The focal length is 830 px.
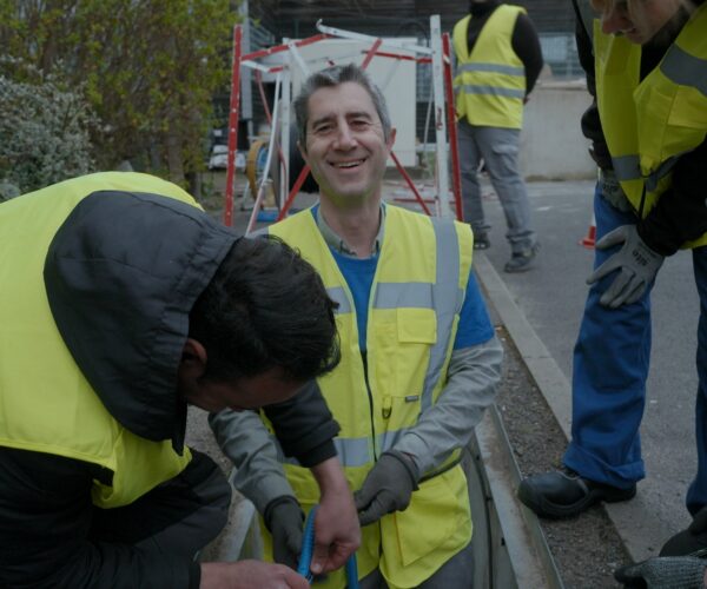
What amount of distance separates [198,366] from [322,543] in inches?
29.8

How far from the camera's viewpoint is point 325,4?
17.6m

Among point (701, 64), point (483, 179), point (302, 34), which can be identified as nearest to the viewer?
point (701, 64)

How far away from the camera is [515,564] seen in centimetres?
258

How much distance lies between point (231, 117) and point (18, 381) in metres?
4.55

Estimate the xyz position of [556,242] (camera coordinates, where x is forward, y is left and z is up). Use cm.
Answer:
(755, -185, 48)

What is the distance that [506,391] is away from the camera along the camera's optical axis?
13.1 feet

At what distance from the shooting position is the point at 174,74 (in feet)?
20.7

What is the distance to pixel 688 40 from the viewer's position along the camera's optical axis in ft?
6.49

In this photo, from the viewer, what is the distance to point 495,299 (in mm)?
5430

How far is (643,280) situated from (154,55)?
4.44m

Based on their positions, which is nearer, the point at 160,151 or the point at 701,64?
the point at 701,64

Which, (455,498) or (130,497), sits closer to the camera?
(130,497)

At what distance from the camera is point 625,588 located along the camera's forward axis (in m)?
2.29

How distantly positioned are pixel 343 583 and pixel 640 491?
1.28m

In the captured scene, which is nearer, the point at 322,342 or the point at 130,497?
the point at 322,342

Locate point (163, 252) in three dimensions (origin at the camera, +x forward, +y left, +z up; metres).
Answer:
(1.31, 0.30, 0.07)

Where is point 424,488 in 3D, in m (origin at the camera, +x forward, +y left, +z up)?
(2.25, -0.19, -0.53)

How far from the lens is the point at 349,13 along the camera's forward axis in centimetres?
1803

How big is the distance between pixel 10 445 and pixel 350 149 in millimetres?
1399

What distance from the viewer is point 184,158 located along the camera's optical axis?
25.6 ft

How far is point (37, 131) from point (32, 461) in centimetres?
294

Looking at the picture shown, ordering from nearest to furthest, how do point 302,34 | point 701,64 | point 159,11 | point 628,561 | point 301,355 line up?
point 301,355, point 701,64, point 628,561, point 159,11, point 302,34
